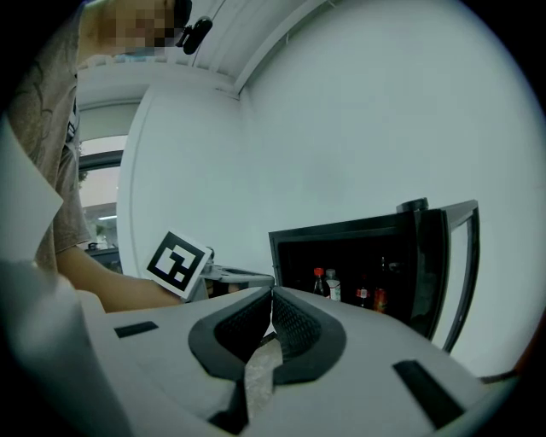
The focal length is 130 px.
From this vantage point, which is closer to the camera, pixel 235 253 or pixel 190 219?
pixel 190 219

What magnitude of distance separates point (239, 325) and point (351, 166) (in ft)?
2.211

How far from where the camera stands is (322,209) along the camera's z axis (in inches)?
25.60

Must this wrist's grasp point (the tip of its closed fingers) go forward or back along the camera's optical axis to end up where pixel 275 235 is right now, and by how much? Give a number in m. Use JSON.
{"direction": "forward", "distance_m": 0.281}

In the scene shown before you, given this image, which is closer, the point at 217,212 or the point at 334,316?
the point at 334,316

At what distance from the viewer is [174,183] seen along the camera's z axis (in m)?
0.728

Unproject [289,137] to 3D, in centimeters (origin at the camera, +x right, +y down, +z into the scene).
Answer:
(10.4, -53.2, 76.1)

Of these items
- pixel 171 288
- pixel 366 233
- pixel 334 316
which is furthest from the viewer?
pixel 366 233

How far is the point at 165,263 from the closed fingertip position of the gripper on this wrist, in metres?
0.111

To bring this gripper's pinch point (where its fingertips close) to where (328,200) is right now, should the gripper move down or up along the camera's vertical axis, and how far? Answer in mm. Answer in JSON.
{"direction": "up", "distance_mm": 147}

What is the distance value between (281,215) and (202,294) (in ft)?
2.469

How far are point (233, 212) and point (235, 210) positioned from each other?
2.8 centimetres

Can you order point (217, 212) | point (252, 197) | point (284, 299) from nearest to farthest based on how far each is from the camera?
point (284, 299) → point (217, 212) → point (252, 197)

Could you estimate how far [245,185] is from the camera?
1027mm

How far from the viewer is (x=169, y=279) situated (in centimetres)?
10.8

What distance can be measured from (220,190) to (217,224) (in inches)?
9.84

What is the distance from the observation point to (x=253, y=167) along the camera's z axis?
104.0 centimetres

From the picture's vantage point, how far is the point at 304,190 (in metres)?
0.717

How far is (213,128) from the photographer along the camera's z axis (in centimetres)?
93.0

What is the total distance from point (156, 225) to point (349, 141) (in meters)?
1.176

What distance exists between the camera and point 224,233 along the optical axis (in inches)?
34.77

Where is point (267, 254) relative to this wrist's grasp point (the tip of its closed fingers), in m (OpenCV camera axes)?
(-0.042, 0.223, 0.855)

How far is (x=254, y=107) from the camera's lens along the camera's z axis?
101.2cm

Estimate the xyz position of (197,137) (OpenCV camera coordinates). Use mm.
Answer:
(-612, -649, 845)

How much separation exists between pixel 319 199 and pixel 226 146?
0.886 m

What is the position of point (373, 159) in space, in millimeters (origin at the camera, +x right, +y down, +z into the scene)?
(428, -257, 444)

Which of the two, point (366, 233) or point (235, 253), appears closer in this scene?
point (366, 233)
